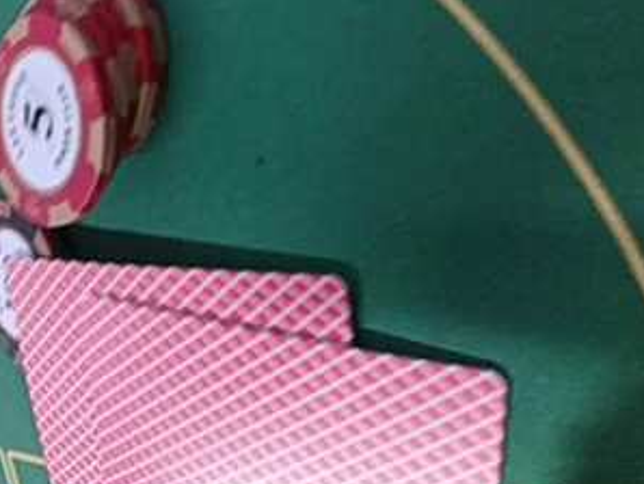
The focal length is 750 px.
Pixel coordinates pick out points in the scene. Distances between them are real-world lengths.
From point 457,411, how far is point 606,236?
35 mm

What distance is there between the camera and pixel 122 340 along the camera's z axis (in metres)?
0.146

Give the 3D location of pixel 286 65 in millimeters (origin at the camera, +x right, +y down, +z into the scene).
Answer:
(-6, -28, 117)

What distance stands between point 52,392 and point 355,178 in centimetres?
9.4

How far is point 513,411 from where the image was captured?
0.346 feet

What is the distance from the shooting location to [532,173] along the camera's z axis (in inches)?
3.85

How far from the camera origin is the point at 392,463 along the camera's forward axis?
0.387ft

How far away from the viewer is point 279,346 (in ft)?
0.412

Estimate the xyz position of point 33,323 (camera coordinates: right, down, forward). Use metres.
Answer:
(-0.065, 0.019, 0.160)

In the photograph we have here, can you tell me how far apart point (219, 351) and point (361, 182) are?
43 mm

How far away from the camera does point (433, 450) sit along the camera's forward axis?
0.372ft

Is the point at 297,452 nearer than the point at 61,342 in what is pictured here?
Yes

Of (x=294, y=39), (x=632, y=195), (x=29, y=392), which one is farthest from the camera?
(x=29, y=392)

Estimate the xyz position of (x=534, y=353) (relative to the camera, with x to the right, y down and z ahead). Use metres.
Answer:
(0.030, 0.016, 0.102)

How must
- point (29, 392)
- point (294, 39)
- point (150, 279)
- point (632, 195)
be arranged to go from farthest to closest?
point (29, 392) → point (150, 279) → point (294, 39) → point (632, 195)

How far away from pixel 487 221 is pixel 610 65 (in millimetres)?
28

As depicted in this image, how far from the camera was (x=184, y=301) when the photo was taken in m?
0.135

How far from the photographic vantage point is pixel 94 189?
12.6 centimetres

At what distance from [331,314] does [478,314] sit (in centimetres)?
2.5

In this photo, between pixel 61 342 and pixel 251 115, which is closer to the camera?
pixel 251 115

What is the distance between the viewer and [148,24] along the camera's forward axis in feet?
0.418

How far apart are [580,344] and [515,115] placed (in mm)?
33
